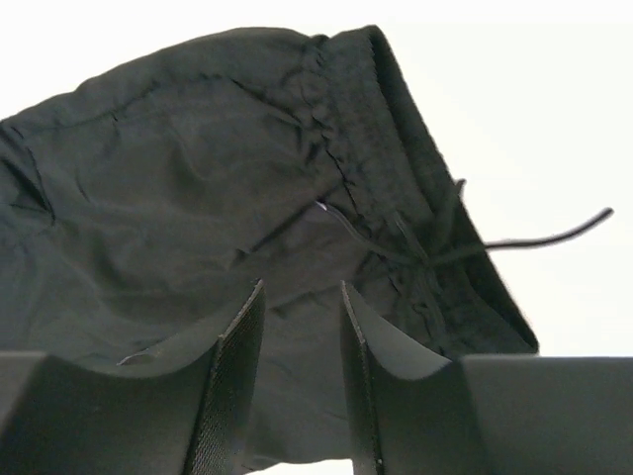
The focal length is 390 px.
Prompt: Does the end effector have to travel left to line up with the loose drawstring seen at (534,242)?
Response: No.

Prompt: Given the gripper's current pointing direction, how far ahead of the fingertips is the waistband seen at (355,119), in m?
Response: About 0.110 m, forward only.

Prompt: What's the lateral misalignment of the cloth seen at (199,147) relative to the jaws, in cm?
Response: 7.2 cm to the left or so.

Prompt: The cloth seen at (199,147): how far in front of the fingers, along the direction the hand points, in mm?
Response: About 129 mm, forward only.

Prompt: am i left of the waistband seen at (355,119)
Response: Yes.

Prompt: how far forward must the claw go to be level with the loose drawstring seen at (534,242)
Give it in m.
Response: 0.069 m along the approach axis.

